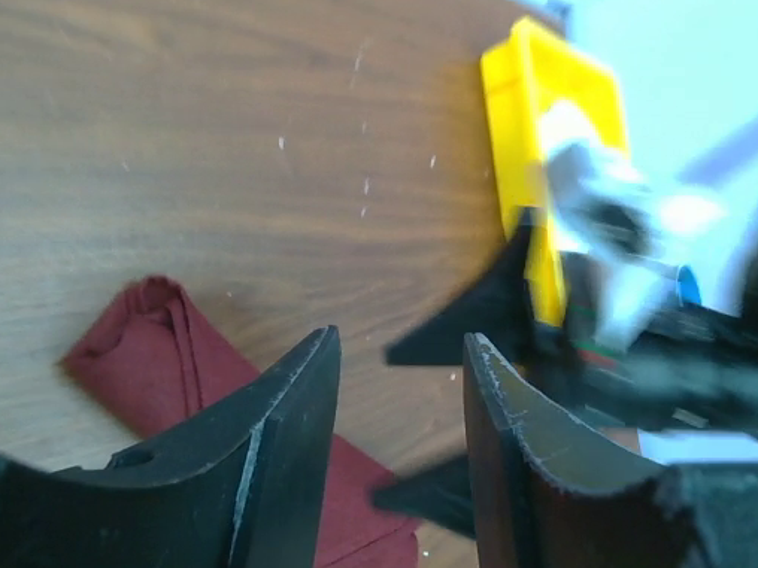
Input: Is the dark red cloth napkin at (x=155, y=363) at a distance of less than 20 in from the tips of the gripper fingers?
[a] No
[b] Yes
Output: b
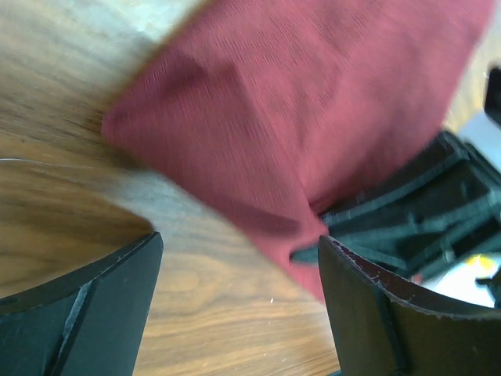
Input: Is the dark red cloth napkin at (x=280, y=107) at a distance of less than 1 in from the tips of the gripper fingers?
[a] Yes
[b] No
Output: b
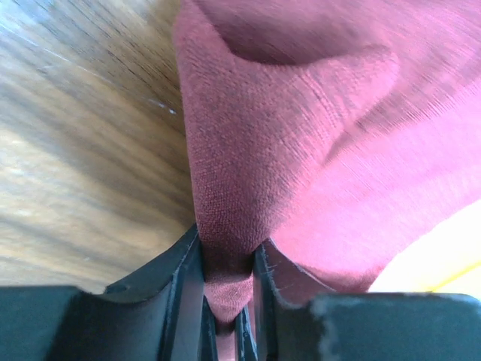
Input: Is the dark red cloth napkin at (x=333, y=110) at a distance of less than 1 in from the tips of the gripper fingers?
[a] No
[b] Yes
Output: a
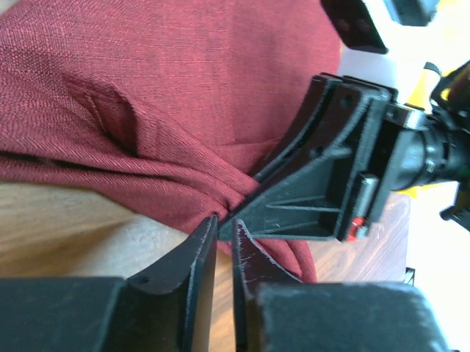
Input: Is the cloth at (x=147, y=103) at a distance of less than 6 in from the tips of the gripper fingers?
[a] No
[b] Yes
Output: b
